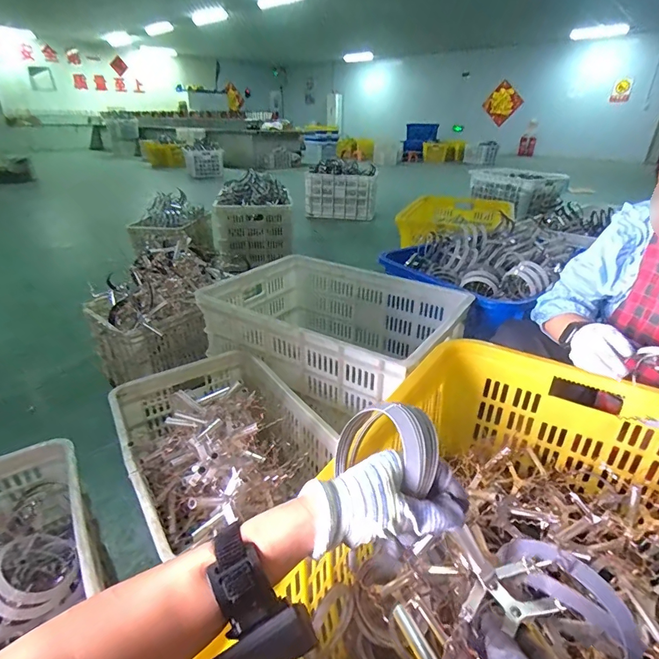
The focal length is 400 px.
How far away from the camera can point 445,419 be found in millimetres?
1028

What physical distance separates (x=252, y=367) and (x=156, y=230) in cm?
185.8

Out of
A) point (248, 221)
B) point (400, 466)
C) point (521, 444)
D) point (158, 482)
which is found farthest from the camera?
point (248, 221)

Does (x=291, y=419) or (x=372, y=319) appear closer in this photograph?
(x=291, y=419)

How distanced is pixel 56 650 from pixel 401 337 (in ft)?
3.96

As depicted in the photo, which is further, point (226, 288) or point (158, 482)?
point (226, 288)

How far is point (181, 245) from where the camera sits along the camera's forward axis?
4.454 feet

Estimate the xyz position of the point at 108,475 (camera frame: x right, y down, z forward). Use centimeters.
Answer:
(-57.8, 38.2, 105.3)

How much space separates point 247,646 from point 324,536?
8.7 centimetres

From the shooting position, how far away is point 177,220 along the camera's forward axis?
258.0 cm

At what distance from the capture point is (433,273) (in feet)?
4.70

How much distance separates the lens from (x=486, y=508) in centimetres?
76.6

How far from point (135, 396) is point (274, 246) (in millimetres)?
1829

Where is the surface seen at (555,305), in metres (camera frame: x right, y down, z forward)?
(0.501, -0.053, 0.892)

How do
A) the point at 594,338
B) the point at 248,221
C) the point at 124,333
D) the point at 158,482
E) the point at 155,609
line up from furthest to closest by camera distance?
the point at 248,221
the point at 124,333
the point at 158,482
the point at 594,338
the point at 155,609

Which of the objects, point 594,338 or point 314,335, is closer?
point 594,338

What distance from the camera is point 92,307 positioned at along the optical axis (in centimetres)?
144.8

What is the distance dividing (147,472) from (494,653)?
0.71 meters

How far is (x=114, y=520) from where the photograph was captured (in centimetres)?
100.3

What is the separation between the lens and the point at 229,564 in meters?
0.28

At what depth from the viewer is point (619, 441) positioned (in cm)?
81.8

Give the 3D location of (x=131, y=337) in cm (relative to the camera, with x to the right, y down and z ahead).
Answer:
(-61.4, 2.6, 124.7)

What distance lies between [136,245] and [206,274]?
1.33 metres
